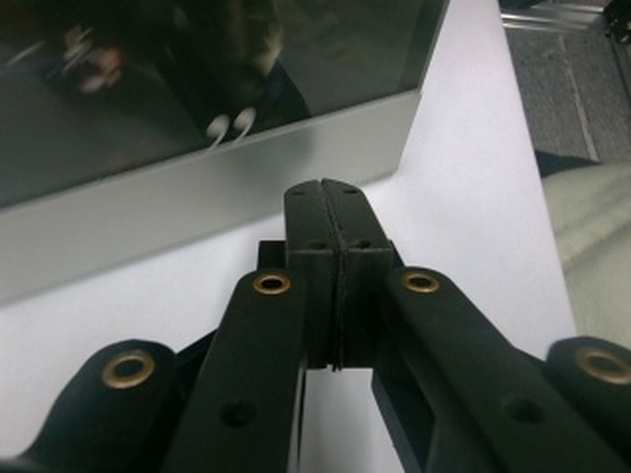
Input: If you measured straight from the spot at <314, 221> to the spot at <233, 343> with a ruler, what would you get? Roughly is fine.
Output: About 4 cm.
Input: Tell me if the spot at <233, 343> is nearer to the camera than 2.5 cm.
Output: No
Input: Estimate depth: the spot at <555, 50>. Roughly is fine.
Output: The spot at <555, 50> sits about 113 cm away.
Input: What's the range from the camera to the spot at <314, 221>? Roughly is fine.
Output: Approximately 9 cm.
